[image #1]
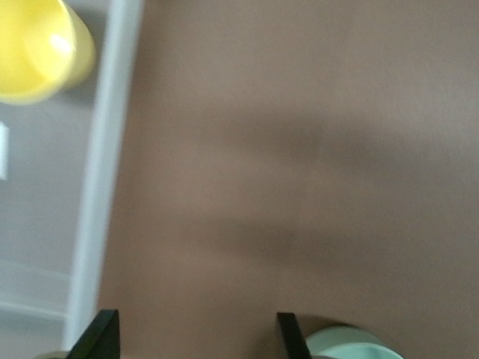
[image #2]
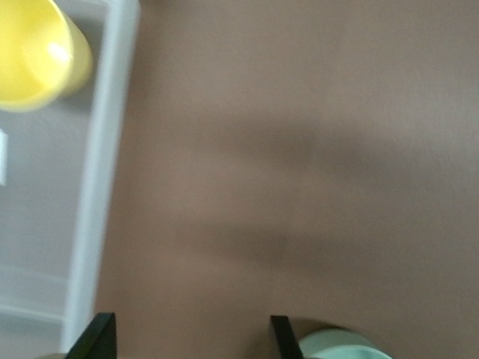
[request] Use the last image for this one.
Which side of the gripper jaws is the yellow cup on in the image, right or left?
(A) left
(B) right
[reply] (A)
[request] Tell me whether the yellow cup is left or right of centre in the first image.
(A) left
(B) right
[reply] (A)
